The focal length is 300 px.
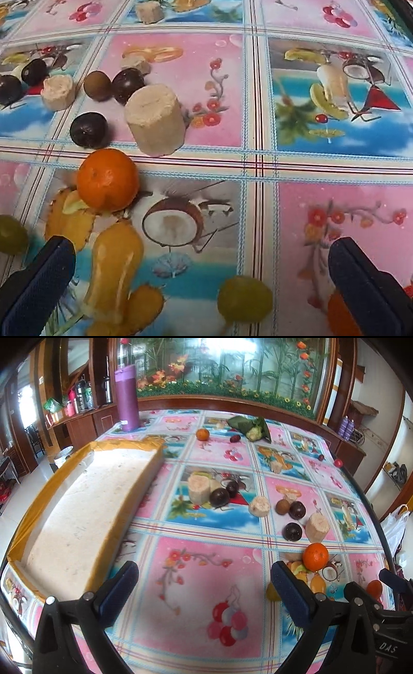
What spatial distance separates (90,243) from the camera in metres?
0.157

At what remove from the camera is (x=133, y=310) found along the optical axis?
136 millimetres

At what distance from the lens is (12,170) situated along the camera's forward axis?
0.602ft

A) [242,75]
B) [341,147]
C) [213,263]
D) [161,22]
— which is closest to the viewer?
[213,263]

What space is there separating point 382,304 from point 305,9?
307 mm

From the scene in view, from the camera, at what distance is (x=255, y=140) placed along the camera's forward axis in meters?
0.192

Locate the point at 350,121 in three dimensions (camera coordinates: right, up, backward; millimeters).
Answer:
(104, 32, -198)

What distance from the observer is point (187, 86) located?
22.0cm

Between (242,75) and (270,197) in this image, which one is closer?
(270,197)

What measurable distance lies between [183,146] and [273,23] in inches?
6.60

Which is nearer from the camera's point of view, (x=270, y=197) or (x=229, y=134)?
(x=270, y=197)

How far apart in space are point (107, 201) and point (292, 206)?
0.101 meters

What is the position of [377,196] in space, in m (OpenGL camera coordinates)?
(0.106, -0.019, -0.166)

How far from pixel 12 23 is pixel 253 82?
0.329m

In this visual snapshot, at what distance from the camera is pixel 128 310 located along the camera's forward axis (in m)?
0.136

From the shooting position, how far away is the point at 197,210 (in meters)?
0.167

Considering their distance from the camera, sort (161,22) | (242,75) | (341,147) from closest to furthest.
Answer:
1. (341,147)
2. (242,75)
3. (161,22)

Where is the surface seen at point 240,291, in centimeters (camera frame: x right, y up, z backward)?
(1.5, -5.4, -12.5)

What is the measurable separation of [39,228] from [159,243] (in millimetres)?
76

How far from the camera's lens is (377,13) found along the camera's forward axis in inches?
11.33

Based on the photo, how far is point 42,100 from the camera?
0.207 m

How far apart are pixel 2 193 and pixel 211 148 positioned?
0.148 m

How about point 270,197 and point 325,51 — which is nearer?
point 270,197
